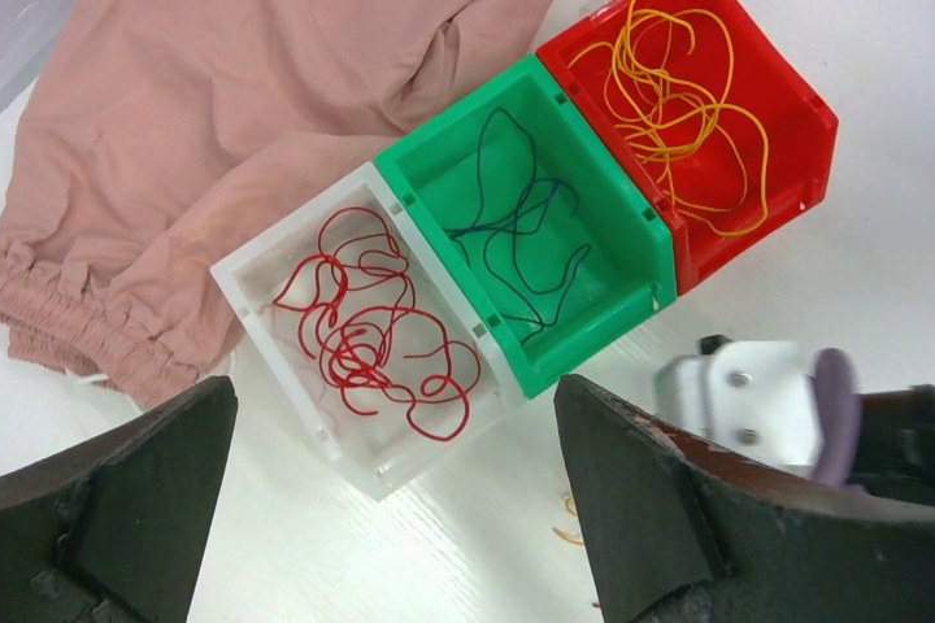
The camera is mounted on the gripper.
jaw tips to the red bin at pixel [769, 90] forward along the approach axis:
24.4 centimeters
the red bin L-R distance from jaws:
right: 23.2 centimeters
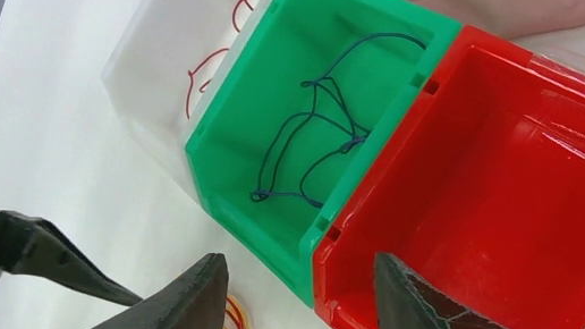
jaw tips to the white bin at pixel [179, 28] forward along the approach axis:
28.3 centimeters
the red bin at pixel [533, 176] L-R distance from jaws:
right: 13.6 centimeters
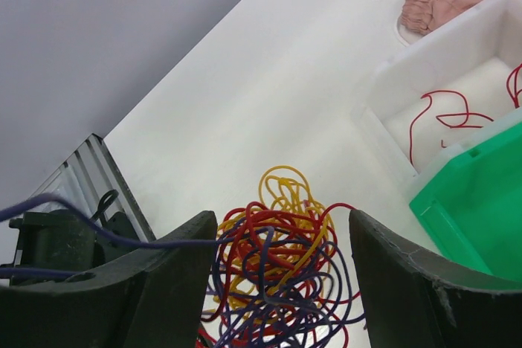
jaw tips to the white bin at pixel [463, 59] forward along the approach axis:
22.7 centimeters
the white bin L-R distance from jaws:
right: 18.9 centimeters
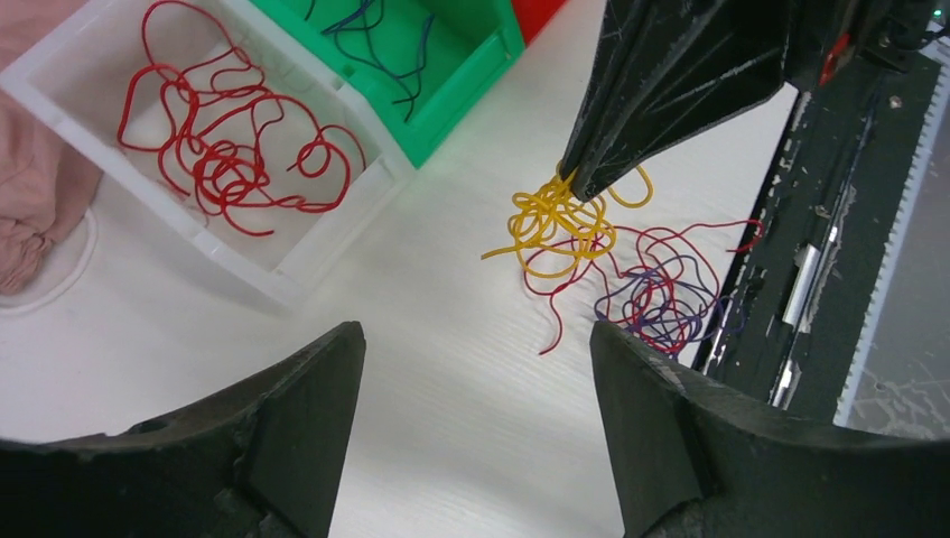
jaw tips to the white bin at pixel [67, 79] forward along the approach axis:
17.0 centimeters
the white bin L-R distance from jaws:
left: 22.5 centimeters
